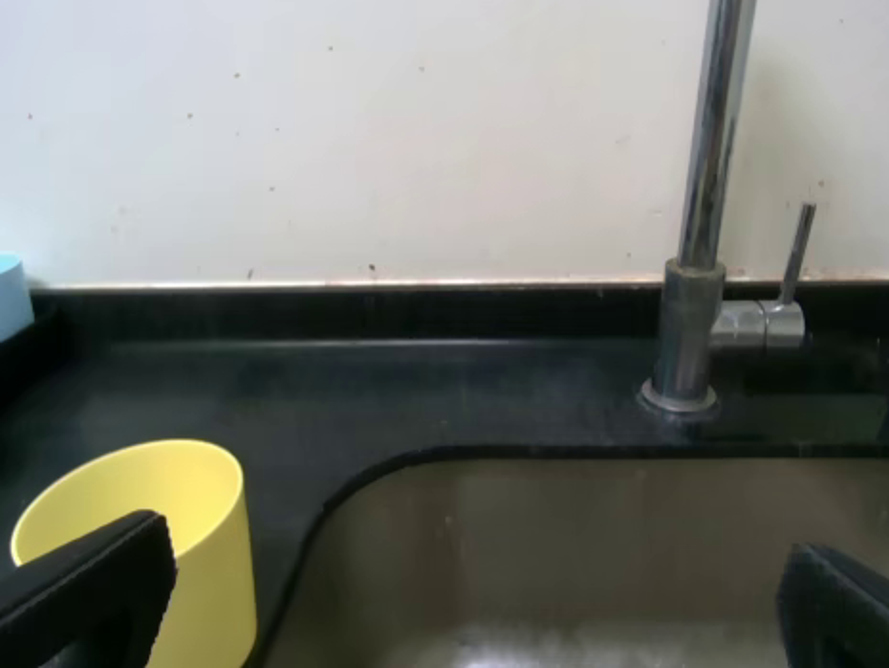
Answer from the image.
[request] How far is the yellow cup near (174, 477) in front of your fingers, counting only the gripper's forward direction?
[reply] The approach-axis offset between the TCP and the yellow cup near (174, 477) is 13.1 cm.
[request] How far is the faucet from where the fingertips are?
[reply] The straight-line distance between the gripper tips and the faucet is 35.2 cm.
[request] What lateral correction lines the TCP up with the yellow cup near (174, 477)?
[reply] Laterally, the yellow cup near (174, 477) lies away from the gripper tips by 13.1 cm left.
